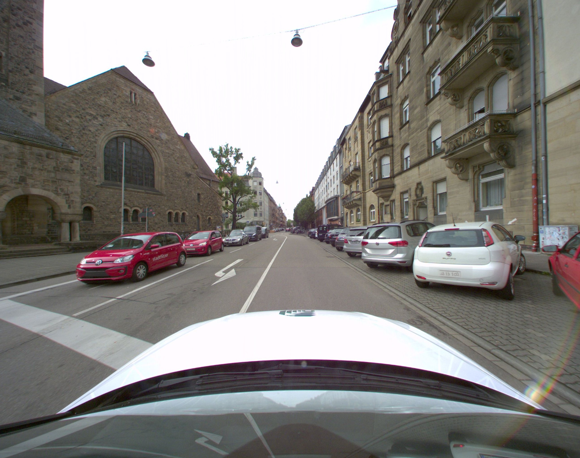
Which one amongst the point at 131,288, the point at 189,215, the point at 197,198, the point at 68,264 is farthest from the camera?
the point at 197,198

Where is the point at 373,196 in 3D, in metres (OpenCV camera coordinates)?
(8.84, -3.46, 24.26)

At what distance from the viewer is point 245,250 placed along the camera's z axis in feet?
50.9

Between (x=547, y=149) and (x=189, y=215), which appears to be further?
(x=189, y=215)

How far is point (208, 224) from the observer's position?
36532mm

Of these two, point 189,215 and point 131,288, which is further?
point 189,215

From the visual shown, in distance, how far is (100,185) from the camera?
22.1 metres

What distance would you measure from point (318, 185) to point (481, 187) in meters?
64.7

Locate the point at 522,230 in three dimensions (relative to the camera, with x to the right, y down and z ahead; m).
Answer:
(8.97, 0.09, 8.50)

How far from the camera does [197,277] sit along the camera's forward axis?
6912mm

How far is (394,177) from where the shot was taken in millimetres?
19069

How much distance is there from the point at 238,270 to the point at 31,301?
502 centimetres

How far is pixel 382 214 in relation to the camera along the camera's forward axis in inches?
878

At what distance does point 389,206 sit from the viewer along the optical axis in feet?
67.8

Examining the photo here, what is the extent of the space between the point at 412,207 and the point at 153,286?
55.0 feet

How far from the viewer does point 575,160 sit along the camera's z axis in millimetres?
6866

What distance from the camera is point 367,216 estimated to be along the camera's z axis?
86.9 feet

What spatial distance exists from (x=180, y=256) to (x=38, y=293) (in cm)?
374

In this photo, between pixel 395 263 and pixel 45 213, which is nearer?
pixel 395 263

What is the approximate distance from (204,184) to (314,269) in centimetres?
3260

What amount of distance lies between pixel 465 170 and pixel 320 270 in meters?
9.33

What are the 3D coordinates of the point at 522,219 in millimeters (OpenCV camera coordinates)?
(8941, -309, 8498)

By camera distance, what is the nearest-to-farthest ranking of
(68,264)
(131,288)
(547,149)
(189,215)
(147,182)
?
(131,288) < (547,149) < (68,264) < (147,182) < (189,215)
